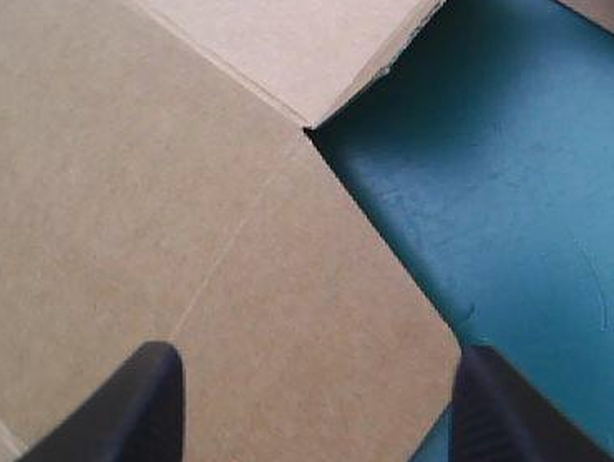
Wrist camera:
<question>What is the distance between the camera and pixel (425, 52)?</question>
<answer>~31.8 cm.</answer>
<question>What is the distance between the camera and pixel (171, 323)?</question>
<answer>~33.8 cm.</answer>
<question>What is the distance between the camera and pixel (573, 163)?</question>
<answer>~29.9 cm.</answer>
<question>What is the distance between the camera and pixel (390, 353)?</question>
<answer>~31.2 cm.</answer>
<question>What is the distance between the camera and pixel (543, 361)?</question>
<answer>~29.8 cm.</answer>
